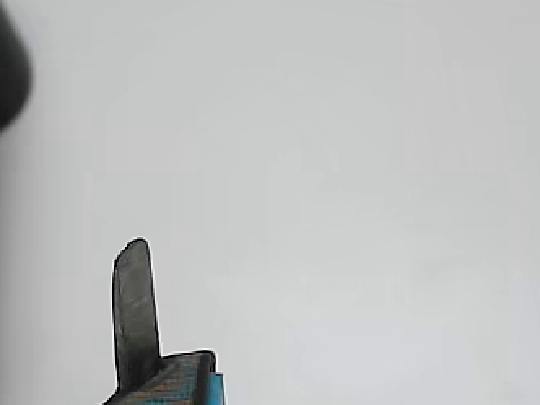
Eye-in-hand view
Point 220,300 sits 298 millimetres from the camera.
A string stretched from point 252,111 to point 228,223 would measure 35 millimetres.
In camera coordinates, point 355,106 has a depth of 320 millimetres.
The distance separating point 220,300 and point 355,106 is roughly 68 millimetres.
Point 228,223 has a depth from the camera of 307 millimetres.
